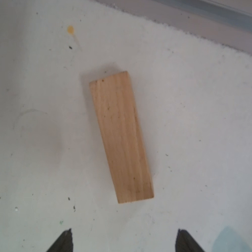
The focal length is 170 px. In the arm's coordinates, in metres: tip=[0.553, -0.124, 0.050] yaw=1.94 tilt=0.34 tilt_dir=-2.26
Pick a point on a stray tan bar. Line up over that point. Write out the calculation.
Stray tan bar: at (121, 137)
Going straight down, the gripper lands at: (130, 206)
Gap right in the picture ≈ -0.004 m
Gap up in the picture ≈ 0.051 m
Picture right, in the arm's axes = (cos(yaw), sin(yaw)) = (cos(1.94), sin(1.94)) = (-0.361, 0.933)
Picture up, in the arm's axes = (-sin(yaw), cos(yaw)) = (-0.933, -0.361)
Move = gap right * picture right + gap up * picture up = -0.004 * (-0.361, 0.933) + 0.051 * (-0.933, -0.361) = (-0.046, -0.022) m
Target = tip + move = (0.553, -0.124) + (-0.046, -0.022) = (0.507, -0.146) m
Length of the move = sqrt((-0.046)^2 + (-0.022)^2) = 0.051 m
Lined up before the move (within 0.02 m)? 0.051 >= 0.02, so no
